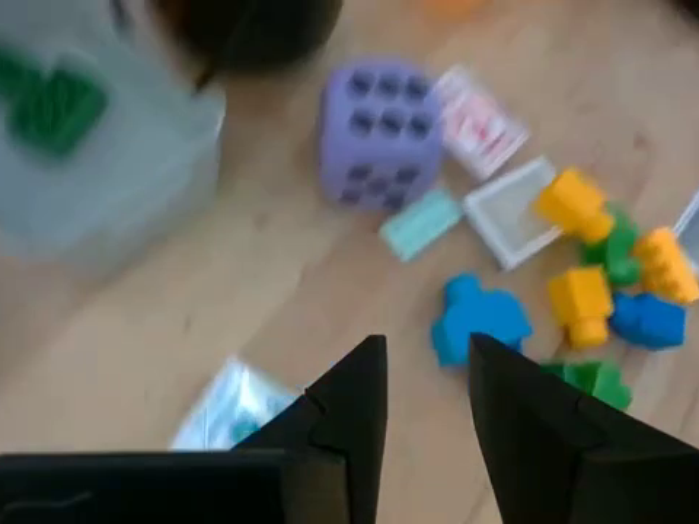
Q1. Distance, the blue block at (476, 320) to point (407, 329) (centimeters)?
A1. Looks like 5.2 centimeters.

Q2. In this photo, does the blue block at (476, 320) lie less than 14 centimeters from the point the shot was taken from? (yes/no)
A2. No.

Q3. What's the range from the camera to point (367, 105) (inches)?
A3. It's about 12.1 inches away.

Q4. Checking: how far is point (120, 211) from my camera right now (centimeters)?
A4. I'd say 26.4 centimeters.

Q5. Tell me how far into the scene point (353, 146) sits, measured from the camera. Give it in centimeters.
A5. Roughly 29.9 centimeters.

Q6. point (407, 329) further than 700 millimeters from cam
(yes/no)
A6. No.

